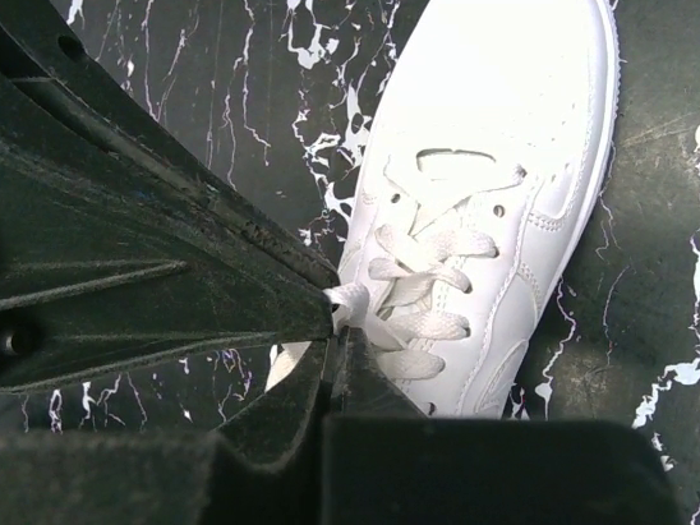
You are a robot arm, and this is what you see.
what is distance of the sneaker at column 502, row 116 to the camera
Give it in inches. Digits only.
7.0

Quick one: the spot at column 428, row 364 or the spot at column 617, row 409, which is farther out from the camera?
spot at column 617, row 409

Please report the distance between the lens and the spot at column 662, row 321. Give it in inches. Digits only.
8.5

Camera-to-spot at column 457, row 229 range? Give it in inches. Digits only.
6.7

Calculate the distance from the sneaker at column 502, row 116 to the spot at column 534, row 197. Give it in inches. Digits only.
1.1

